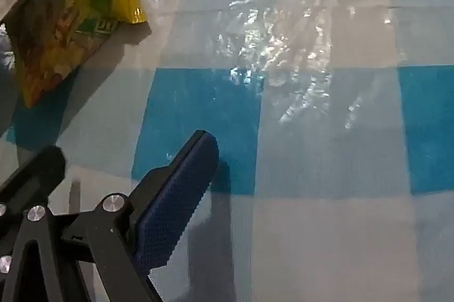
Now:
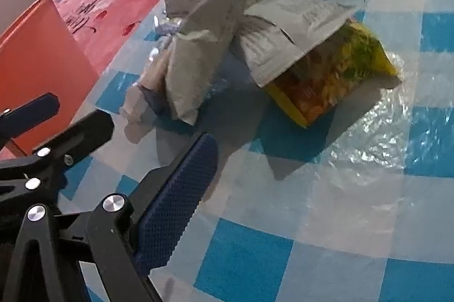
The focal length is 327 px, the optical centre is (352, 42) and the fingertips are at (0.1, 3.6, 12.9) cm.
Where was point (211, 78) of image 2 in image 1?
out of view
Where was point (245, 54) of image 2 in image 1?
out of view
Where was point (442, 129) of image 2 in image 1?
[191, 106]
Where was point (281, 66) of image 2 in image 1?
out of view
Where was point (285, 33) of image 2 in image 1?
out of view
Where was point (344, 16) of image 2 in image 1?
out of view
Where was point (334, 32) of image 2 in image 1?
out of view
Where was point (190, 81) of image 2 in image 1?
out of view
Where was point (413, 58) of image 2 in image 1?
out of view
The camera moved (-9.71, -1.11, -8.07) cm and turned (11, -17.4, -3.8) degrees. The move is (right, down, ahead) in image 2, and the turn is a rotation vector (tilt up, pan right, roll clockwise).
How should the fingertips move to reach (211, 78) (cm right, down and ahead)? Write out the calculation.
Match in image 1: out of view, so can't triangulate
Estimated depth ≈ 21.8 cm
Right of the camera ≈ -10.1 cm
Down from the camera ≈ 2.6 cm
Offset = (right, down, depth) - fingertips = (-10.1, 2.6, 21.8) - (0.1, 3.6, 12.9) = (-10.2, -1.0, 8.9) cm
Would closing now pinch that exact spot? no
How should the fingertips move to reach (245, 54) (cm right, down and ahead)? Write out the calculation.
Match in image 1: out of view, so can't triangulate
Estimated depth ≈ 21.3 cm
Right of the camera ≈ -7.2 cm
Down from the camera ≈ 0.8 cm
Offset = (right, down, depth) - fingertips = (-7.2, 0.8, 21.3) - (0.1, 3.6, 12.9) = (-7.3, -2.8, 8.4) cm
Would closing now pinch that exact spot? no
